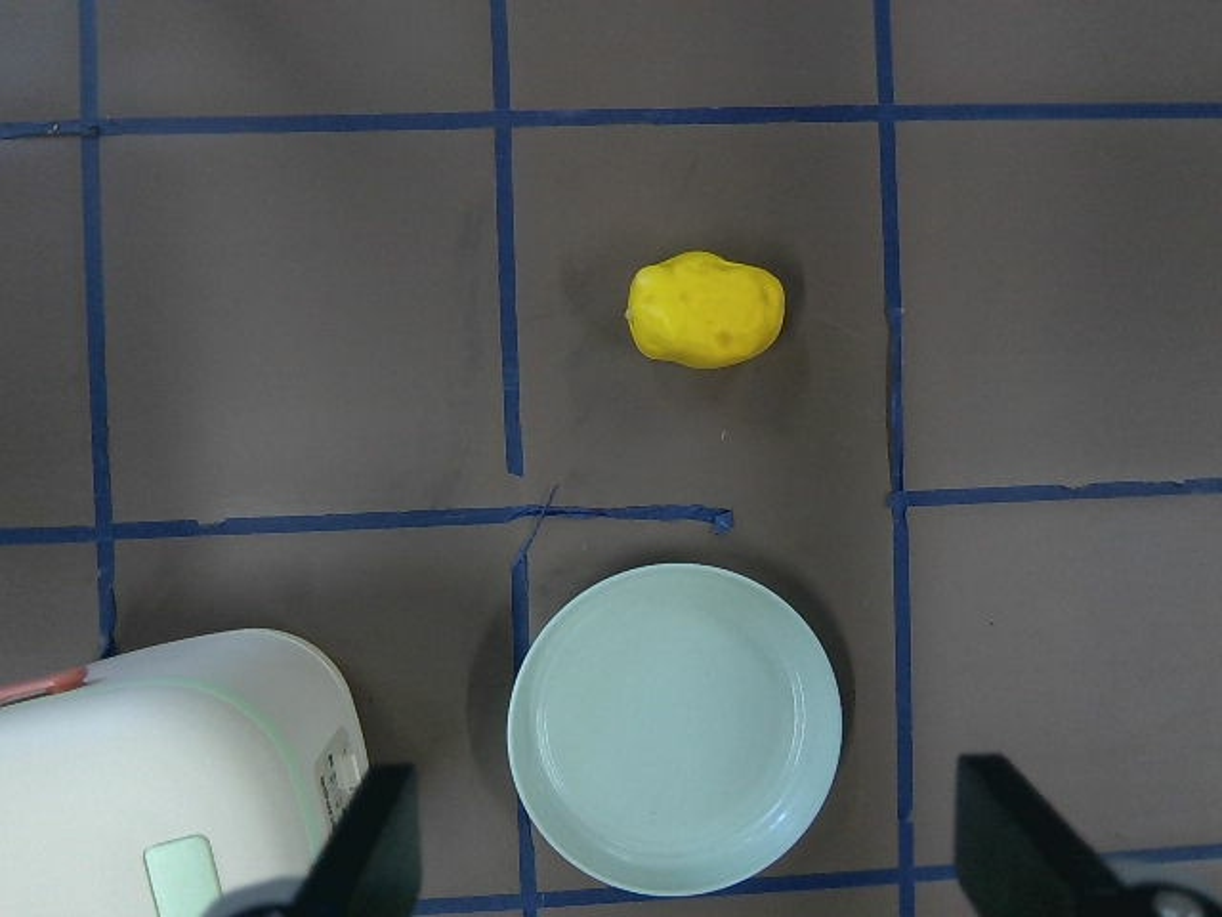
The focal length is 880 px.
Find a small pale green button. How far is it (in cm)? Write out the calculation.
Pixel: (180, 864)
Opposite edges: (151, 887), (214, 871)
Span in pixels = √((214 - 151)² + (887 - 871)²) = 65 px
Real span ≈ 2.5 cm
Distance = focal length × real span / span in pixels = 880 × 2.5 / 65 = 33.8 cm
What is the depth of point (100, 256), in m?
0.519
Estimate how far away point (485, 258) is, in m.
0.531
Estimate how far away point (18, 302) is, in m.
0.517
